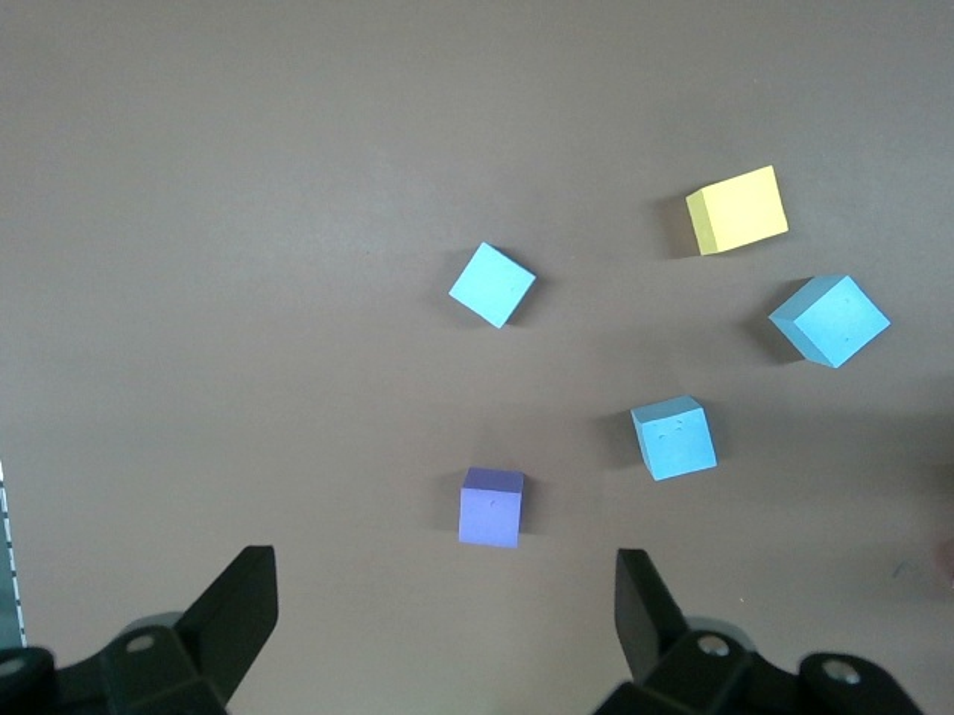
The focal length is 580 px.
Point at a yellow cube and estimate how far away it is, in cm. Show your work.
Position in the image: (737, 210)
Edge pixels: (689, 227), (780, 198)
Span in pixels = √((780 − 689)² + (227 − 198)²) = 96 px
True span ≈ 8.6 cm
Distance from the camera = focal length × true span ÷ span in pixels = 580 × 8.6 ÷ 96 = 52.0 cm
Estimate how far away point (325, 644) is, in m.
0.69
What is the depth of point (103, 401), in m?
0.68
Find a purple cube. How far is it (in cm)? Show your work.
Position in the image: (489, 505)
Edge pixels: (487, 546), (493, 469)
Span in pixels = √((493 − 487)² + (546 − 469)²) = 77 px
True span ≈ 8.0 cm
Distance from the camera = focal length × true span ÷ span in pixels = 580 × 8.0 ÷ 77 = 60.3 cm
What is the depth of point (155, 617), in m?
0.71
